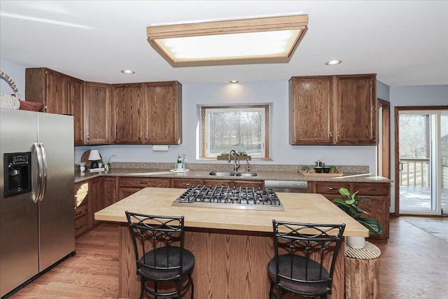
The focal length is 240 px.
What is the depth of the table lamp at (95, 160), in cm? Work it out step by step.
Edge pixels: (94, 149), (94, 168)
True size ~ 32.8 cm
Size in the image = 168 - 149 = 19 px
Distance = focal length * true size / size in the image = 240 * 32.8 / 19 = 414.3 cm
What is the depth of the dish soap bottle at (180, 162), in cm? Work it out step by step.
Edge pixels: (179, 153), (179, 170)
True size ~ 28.2 cm
Size in the image = 170 - 153 = 17 px
Distance = focal length * true size / size in the image = 240 * 28.2 / 17 = 398.1 cm
